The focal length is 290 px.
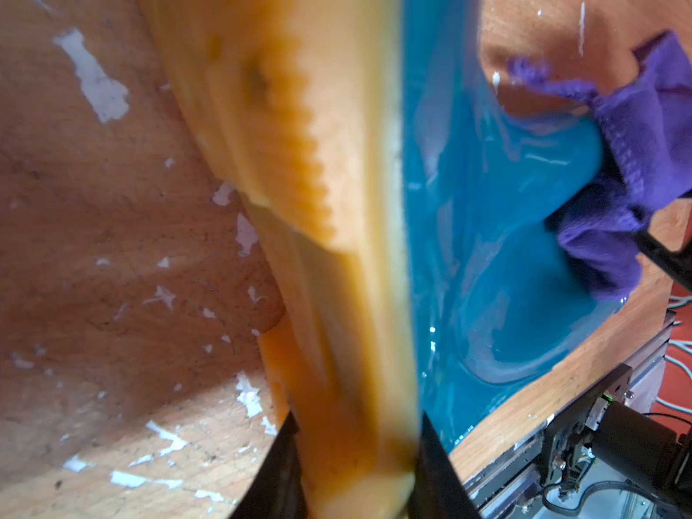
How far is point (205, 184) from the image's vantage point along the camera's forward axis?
3.82 inches

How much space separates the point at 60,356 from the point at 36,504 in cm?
4.2

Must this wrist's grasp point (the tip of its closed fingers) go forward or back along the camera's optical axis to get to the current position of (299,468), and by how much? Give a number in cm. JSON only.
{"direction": "back", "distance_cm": 2.2}

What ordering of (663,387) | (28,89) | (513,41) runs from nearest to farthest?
(28,89) → (513,41) → (663,387)

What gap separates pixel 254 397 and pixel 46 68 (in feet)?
0.37

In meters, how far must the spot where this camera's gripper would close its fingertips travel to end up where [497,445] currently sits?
0.21

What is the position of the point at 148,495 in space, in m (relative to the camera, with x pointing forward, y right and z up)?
(0.105, -0.068, -0.076)

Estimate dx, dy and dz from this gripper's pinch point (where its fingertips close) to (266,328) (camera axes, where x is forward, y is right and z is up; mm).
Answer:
(19, -34, 22)

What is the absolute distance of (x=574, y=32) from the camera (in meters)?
0.16

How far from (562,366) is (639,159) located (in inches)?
9.18

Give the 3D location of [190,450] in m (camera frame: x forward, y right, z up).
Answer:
(0.109, -0.056, -0.065)

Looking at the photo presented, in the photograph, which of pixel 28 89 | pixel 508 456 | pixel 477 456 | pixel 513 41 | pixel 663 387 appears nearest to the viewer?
pixel 28 89

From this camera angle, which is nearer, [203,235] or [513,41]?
[203,235]

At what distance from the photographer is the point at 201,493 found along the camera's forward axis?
0.11 meters

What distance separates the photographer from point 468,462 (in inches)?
8.79

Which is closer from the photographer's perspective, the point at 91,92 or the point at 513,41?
the point at 91,92

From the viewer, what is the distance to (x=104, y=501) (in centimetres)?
9.9

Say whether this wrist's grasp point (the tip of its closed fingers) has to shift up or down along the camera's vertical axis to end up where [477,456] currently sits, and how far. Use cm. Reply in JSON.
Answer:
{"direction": "down", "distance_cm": 9.7}

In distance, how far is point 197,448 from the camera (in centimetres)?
11.0

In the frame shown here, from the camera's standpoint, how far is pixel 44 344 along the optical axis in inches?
3.33

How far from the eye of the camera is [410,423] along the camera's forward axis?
74mm

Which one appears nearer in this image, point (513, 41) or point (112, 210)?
point (112, 210)

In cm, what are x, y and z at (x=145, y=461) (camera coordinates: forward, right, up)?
(10.3, -6.8, -6.4)

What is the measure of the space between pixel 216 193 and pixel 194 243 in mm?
17

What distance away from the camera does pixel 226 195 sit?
0.10 m

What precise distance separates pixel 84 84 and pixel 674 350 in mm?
812

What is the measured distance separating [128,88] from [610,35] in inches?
10.72
